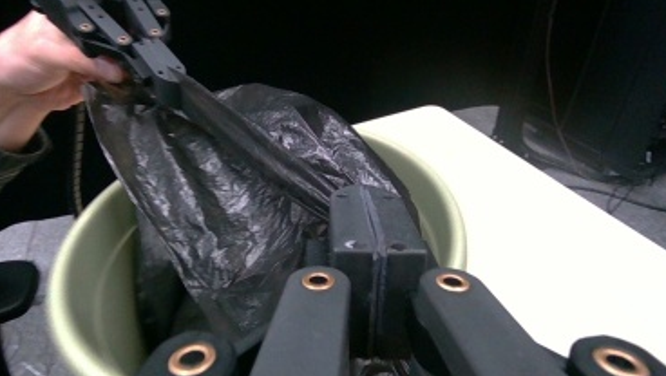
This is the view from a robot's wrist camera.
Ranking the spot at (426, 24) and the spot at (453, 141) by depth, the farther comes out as the spot at (426, 24).
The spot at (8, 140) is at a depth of 32.6 centimetres.
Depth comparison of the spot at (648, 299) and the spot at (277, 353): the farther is the spot at (648, 299).
